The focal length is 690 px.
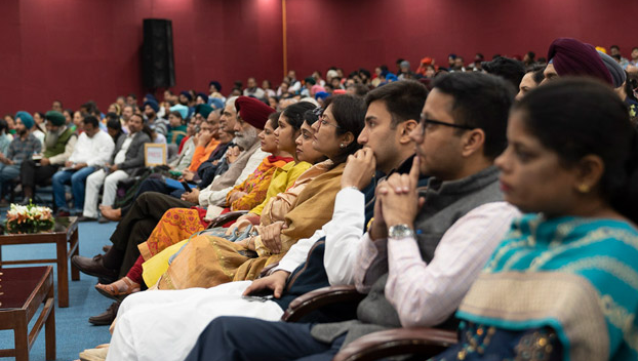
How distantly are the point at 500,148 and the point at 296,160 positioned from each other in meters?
1.83

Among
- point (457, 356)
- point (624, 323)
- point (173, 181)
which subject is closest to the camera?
point (624, 323)

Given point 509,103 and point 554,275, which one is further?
point 509,103

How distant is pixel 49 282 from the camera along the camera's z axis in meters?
3.25

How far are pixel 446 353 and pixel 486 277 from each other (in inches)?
6.8

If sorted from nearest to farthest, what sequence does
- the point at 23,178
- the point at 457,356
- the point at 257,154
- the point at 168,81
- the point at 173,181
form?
the point at 457,356, the point at 257,154, the point at 173,181, the point at 23,178, the point at 168,81

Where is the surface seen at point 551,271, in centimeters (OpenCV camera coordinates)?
(37, 14, 111)

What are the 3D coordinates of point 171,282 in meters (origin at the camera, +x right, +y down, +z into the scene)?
(-0.58, 0.40, 2.68)

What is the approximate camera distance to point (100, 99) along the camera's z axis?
13902 mm

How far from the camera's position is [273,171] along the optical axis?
361 centimetres

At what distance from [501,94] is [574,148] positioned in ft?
1.69

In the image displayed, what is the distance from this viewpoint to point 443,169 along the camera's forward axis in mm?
1643

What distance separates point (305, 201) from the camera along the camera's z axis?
2.61 m

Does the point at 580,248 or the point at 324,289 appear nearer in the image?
the point at 580,248

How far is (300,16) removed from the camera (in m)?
17.3

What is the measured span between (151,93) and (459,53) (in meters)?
7.00

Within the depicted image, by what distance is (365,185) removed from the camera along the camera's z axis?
2124mm

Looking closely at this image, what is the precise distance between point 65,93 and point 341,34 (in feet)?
22.9

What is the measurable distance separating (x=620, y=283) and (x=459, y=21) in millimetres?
15534

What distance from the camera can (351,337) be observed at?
165 centimetres

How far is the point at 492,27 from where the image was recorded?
51.1 ft

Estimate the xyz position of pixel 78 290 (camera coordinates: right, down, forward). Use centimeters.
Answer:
(-158, 73, 450)

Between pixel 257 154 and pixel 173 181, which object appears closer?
pixel 257 154
